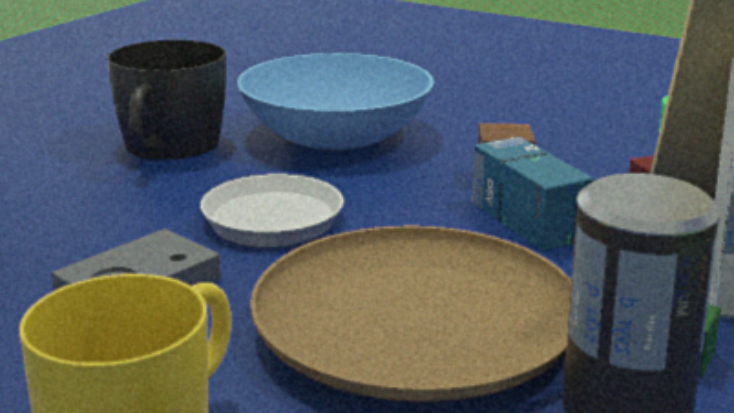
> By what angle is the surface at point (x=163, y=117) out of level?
around 83°
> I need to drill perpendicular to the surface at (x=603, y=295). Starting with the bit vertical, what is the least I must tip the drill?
around 90°
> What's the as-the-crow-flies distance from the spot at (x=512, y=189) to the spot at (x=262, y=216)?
around 18.0 cm
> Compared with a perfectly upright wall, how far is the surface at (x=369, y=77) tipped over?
around 32°
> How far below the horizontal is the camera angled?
around 24°
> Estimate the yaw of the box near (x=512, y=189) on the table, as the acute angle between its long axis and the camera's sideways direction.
around 64°
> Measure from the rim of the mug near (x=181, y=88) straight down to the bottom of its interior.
around 7.5 cm
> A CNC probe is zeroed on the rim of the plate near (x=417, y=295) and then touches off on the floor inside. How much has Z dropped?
around 1.8 cm
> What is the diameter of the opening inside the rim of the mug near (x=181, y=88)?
around 9.5 cm
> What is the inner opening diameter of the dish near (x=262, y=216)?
around 9.8 cm
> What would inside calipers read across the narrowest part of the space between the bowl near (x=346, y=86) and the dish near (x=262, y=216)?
around 6.0 cm
